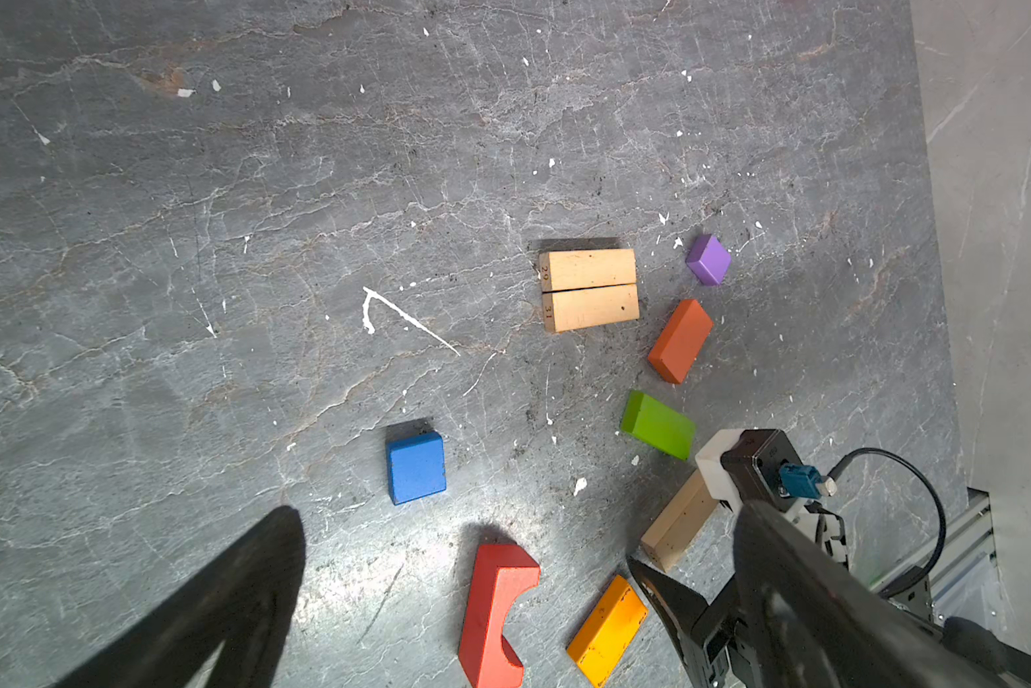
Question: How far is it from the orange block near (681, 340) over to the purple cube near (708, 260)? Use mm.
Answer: Around 69 mm

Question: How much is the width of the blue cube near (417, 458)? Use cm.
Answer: Around 3.1 cm

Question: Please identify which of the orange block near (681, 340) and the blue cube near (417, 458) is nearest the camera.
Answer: The blue cube

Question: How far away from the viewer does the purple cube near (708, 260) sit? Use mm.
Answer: Around 371 mm

